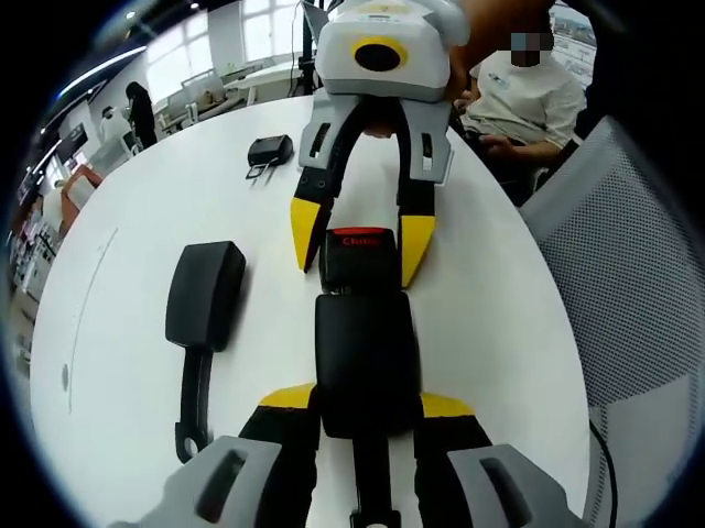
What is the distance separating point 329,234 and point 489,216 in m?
0.17

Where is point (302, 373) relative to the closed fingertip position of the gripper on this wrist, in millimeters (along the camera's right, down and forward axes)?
(-38, -8, 10)

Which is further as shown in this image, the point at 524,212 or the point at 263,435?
the point at 524,212

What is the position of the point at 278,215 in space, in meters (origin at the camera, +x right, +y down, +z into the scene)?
(-0.075, -0.063, 0.194)

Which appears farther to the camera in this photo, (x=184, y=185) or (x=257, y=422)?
(x=184, y=185)

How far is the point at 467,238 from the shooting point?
186 mm

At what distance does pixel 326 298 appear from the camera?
12.4 centimetres

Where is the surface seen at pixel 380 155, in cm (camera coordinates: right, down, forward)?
(2.3, -15.8, 25.5)

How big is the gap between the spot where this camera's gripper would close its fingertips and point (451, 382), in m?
0.05

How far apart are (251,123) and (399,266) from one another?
44.2cm

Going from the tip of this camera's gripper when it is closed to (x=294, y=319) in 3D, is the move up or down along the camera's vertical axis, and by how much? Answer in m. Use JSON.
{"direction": "up", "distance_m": 0.037}

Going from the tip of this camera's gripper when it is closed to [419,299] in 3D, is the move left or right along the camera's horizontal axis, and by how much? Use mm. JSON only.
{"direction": "right", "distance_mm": 35}

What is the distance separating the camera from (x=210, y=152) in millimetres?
286

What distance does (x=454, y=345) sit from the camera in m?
0.14

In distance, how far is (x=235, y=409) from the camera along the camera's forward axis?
0.11 m

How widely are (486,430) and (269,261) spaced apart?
7.44 inches

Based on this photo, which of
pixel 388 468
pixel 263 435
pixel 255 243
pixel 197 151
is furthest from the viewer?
pixel 197 151

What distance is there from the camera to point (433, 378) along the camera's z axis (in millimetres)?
126

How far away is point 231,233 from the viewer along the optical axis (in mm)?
182

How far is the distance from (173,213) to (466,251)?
0.32 meters

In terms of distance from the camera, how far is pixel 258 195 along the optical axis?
0.691 feet

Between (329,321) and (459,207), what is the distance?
17.3 cm

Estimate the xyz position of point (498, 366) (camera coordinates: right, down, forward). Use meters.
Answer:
(0.089, 0.053, 0.128)

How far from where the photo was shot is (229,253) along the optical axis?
0.14 metres

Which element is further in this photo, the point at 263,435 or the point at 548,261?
the point at 548,261

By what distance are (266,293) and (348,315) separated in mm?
70

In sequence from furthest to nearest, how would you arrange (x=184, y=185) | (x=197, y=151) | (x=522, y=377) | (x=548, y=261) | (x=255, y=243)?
1. (x=197, y=151)
2. (x=184, y=185)
3. (x=548, y=261)
4. (x=255, y=243)
5. (x=522, y=377)
